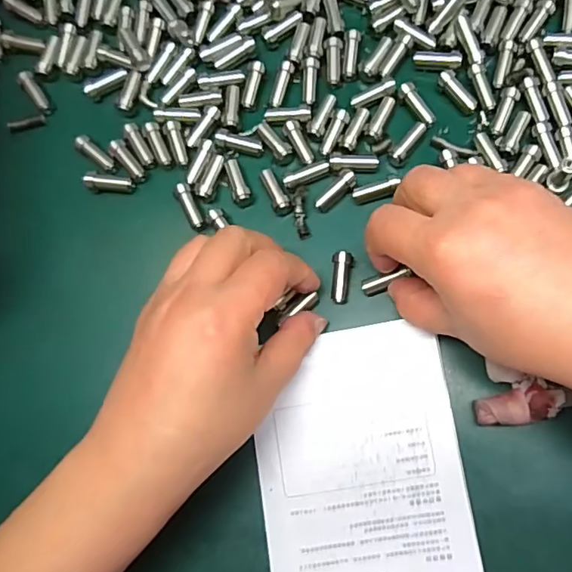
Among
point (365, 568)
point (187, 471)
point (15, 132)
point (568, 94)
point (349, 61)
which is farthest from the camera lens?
point (15, 132)

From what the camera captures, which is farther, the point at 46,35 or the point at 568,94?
the point at 46,35

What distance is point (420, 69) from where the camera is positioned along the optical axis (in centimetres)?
30.7

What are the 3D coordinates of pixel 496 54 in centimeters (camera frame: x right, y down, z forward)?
(12.0, -13.0, 29.4)

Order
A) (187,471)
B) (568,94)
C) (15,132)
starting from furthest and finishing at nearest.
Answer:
(15,132), (568,94), (187,471)

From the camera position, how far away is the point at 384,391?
0.875 feet

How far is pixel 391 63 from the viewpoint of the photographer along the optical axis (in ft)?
1.001

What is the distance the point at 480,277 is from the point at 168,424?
0.136 meters

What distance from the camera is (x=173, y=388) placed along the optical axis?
0.215 meters

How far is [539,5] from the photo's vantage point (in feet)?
0.962

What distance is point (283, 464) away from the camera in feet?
0.882

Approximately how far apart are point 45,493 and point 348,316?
0.163 metres

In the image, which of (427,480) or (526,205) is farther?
(427,480)

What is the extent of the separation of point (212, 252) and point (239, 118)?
0.113 meters

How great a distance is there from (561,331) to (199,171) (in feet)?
0.701

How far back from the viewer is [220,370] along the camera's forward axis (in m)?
0.217

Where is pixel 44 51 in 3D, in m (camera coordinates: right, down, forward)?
(-0.144, -0.142, 0.353)

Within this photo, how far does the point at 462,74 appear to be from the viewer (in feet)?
0.972

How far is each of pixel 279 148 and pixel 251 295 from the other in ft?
0.365

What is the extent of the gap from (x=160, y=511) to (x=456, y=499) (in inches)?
5.42

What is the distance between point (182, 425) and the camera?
213 mm

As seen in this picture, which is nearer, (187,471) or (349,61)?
(187,471)

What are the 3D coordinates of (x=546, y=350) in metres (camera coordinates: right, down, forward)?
(0.100, 0.025, 0.189)
